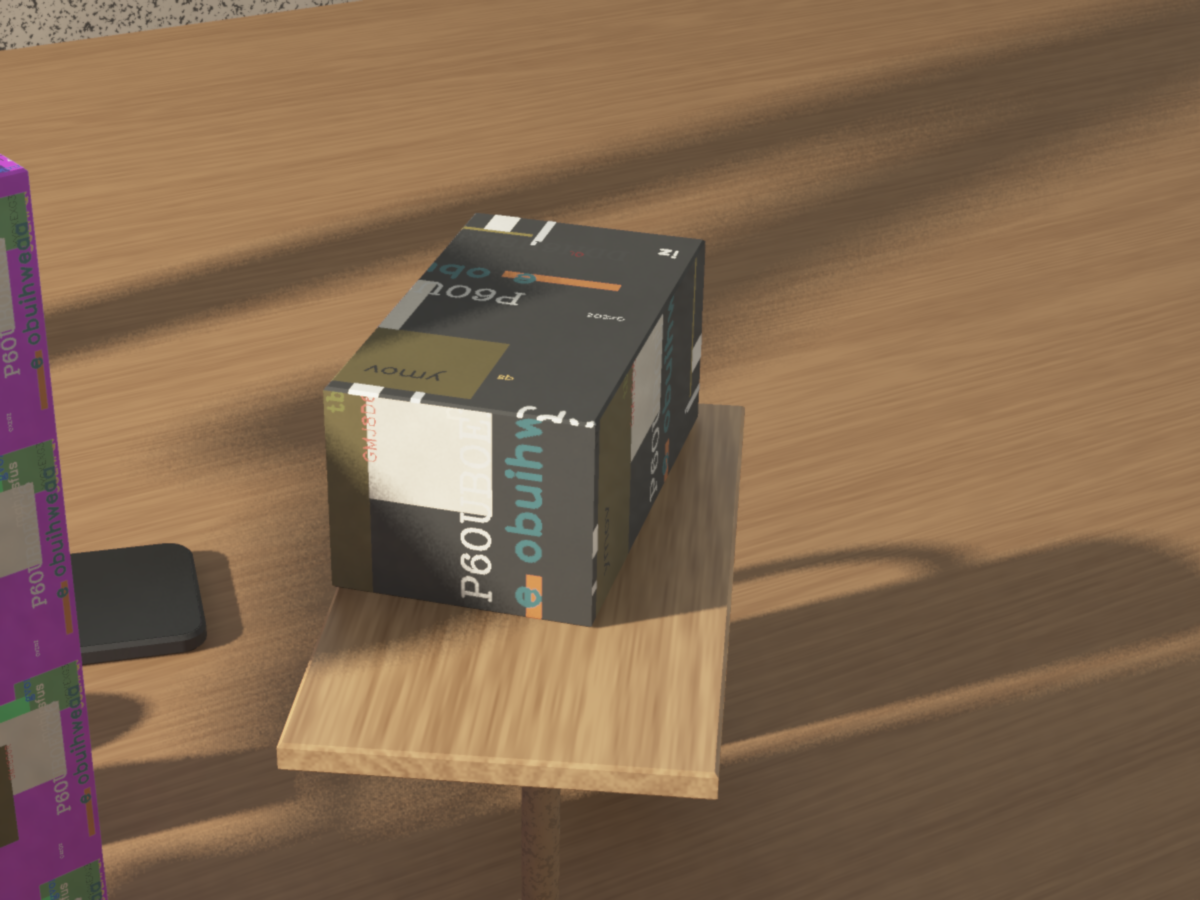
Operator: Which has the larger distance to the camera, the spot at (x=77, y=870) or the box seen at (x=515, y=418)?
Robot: I think the spot at (x=77, y=870).
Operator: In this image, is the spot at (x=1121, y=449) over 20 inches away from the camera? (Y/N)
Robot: Y
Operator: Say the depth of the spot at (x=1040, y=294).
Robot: Close to 46.0 inches.
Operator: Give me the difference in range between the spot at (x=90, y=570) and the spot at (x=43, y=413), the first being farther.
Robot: Something like 12.1 inches.
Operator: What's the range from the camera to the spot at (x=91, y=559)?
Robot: Roughly 35.3 inches from the viewpoint.
